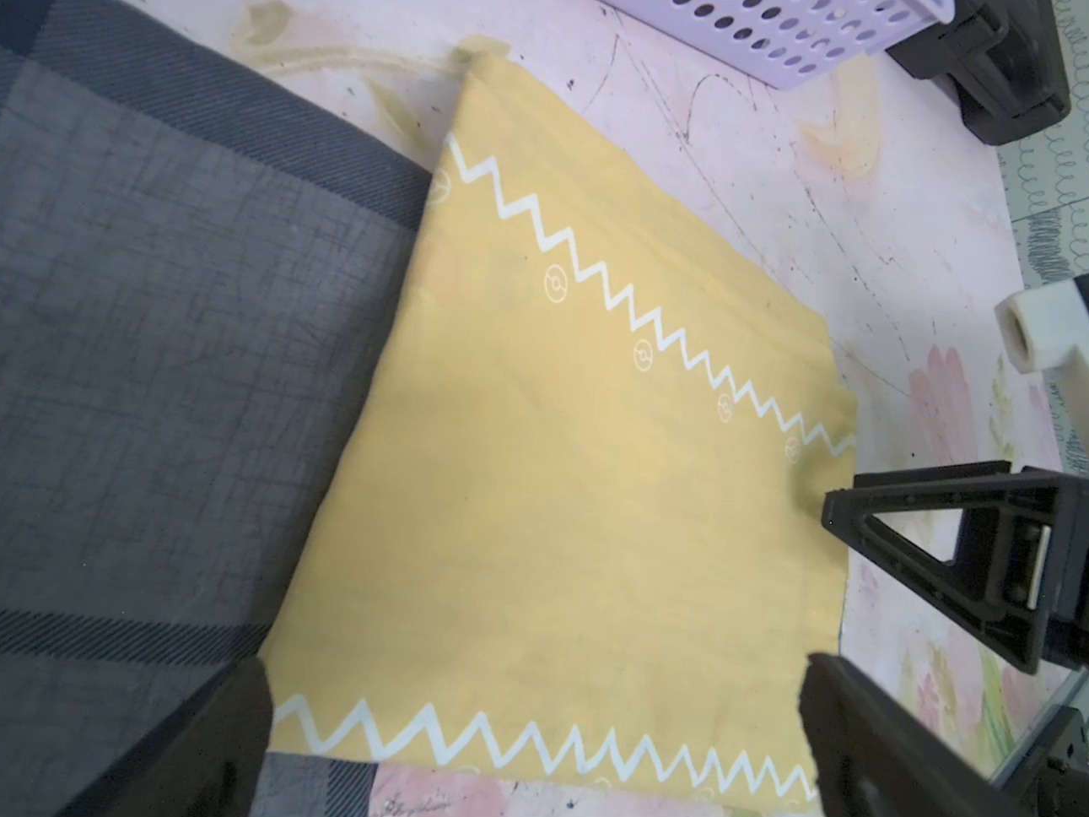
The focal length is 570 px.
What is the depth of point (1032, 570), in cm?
21.2
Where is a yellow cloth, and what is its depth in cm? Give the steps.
Position in the image: (565, 597)
Edges: (529, 778), (626, 157)
Apparent size = √((626 − 529)² + (778 − 157)²) = 629 px
Actual size ≈ 19.8 cm
Distance from the camera = focal length × actual size ÷ apparent size = 570 × 19.8 ÷ 629 = 17.9 cm
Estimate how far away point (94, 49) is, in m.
0.129
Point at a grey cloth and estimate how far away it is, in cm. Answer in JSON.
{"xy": [70, 248], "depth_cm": 12.3}
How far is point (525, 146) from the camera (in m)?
0.178
